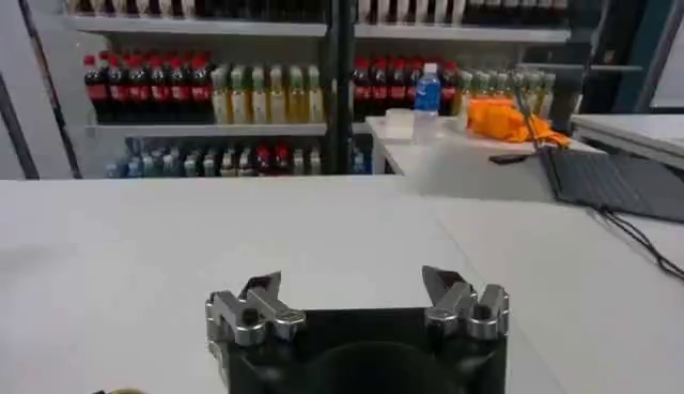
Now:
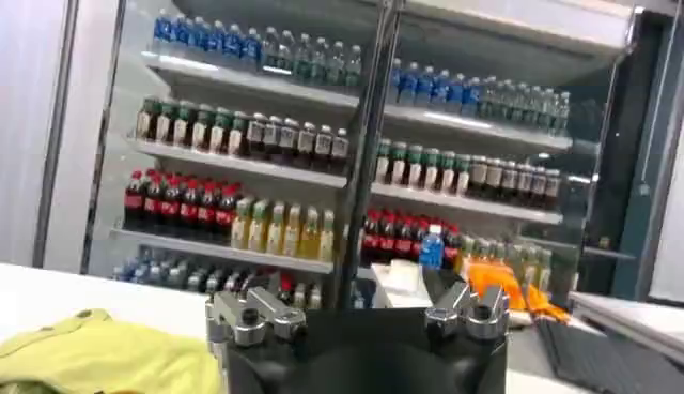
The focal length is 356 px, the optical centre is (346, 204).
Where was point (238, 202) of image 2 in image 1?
[212, 74]
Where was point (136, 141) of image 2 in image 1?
[70, 17]
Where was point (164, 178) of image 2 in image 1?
[121, 59]
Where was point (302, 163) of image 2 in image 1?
[272, 14]
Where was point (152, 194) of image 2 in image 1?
[114, 80]
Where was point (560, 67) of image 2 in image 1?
out of view
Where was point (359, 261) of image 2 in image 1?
[353, 117]
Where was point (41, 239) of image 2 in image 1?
[22, 149]
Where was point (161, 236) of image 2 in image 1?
[142, 124]
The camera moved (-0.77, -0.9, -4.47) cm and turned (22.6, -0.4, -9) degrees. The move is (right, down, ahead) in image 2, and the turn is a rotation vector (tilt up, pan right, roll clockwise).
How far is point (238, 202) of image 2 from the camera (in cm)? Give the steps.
In image 1: (212, 74)
Lens distortion: small
Without the rotation = (212, 74) rotated by (-22.6, 0.4, 9) degrees = (234, 202)
Parallax in x = 234 − 238 = -4 px, too small to triangulate
Depth ≈ 145.3 cm
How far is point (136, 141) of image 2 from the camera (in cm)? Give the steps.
In image 1: (70, 17)
Lens distortion: small
Without the rotation = (70, 17) rotated by (-22.6, 0.4, 9) degrees = (127, 138)
Parallax in x = 127 − 136 = -9 px, too small to triangulate
Depth ≈ 140.5 cm
